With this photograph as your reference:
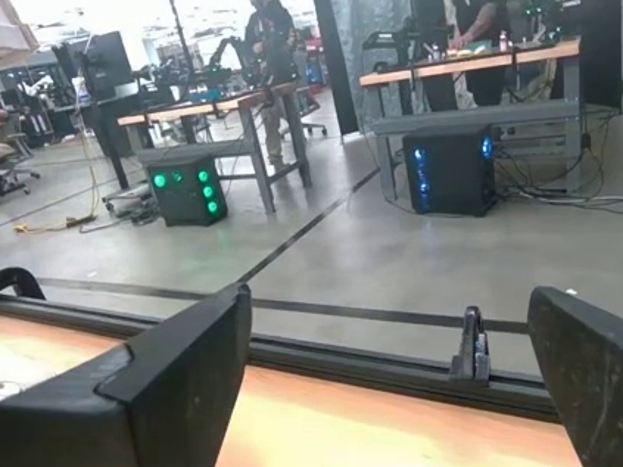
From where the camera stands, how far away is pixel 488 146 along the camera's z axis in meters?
2.693

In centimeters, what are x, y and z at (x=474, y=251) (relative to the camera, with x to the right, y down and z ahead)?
(84.5, 9.1, 239.8)

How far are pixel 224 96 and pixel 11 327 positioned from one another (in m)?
2.882

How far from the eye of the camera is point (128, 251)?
11.513 feet

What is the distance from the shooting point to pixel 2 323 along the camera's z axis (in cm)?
60.6

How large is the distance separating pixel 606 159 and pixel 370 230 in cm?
179.2

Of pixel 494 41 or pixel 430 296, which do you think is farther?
pixel 494 41

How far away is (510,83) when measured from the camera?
2.728 meters

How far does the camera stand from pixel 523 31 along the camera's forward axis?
264.9 centimetres

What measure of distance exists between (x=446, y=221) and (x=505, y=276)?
0.742m

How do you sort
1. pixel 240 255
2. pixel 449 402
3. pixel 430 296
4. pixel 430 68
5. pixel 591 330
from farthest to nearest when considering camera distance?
pixel 240 255
pixel 430 68
pixel 430 296
pixel 449 402
pixel 591 330

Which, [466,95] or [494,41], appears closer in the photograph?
[494,41]

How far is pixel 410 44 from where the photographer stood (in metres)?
2.747

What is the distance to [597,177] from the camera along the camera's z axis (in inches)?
115.68

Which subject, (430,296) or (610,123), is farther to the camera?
(610,123)

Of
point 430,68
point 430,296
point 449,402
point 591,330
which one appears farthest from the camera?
point 430,68

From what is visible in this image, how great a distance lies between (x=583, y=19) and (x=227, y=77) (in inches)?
98.12

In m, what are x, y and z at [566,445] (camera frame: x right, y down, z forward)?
(0.148, 0.123, 0.263)

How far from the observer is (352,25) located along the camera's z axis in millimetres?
3836

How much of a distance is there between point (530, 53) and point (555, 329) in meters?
2.677

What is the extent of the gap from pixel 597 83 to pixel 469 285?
7.297ft

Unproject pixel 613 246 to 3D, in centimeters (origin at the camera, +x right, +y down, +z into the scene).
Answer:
(143.4, 6.3, 214.2)

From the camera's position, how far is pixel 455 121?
2.811 meters
